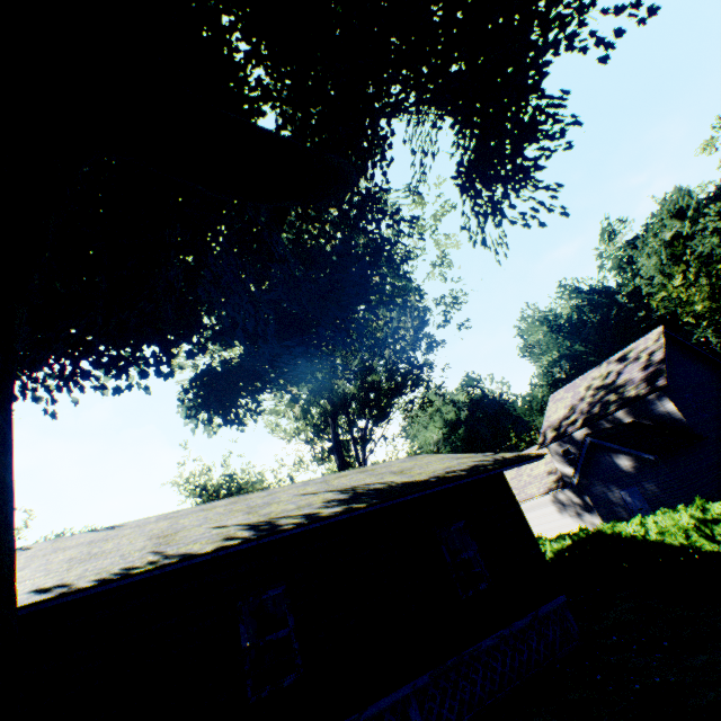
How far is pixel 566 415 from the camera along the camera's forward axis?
101ft

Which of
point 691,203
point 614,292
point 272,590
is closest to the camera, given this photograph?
point 272,590

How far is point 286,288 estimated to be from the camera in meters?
8.20

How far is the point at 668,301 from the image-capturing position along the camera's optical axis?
179 ft

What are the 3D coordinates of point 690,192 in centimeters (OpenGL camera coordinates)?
(4827, 2467, -5281)

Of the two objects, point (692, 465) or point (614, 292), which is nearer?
point (692, 465)

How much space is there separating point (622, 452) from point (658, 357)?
8.83 metres

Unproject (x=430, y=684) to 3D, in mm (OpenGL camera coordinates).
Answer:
(1495, -6875, -7652)

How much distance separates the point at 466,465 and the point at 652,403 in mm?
20743

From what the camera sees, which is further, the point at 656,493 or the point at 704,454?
the point at 704,454

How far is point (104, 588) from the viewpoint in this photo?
5.75 meters

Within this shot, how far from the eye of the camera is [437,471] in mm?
10641

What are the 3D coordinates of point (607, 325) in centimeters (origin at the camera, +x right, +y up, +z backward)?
(4229, 607, -6166)

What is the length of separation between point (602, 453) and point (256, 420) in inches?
838

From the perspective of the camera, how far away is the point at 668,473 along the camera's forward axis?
19078mm

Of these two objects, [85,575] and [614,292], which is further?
[614,292]

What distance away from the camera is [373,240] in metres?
13.6

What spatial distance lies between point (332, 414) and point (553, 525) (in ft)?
73.5

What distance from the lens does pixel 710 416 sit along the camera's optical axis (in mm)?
23625

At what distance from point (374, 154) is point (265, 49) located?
16.0 ft

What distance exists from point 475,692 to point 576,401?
28.2 metres

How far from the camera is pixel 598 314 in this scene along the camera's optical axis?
66.4m

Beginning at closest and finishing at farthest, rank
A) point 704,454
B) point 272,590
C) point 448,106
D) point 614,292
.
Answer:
point 272,590, point 448,106, point 704,454, point 614,292
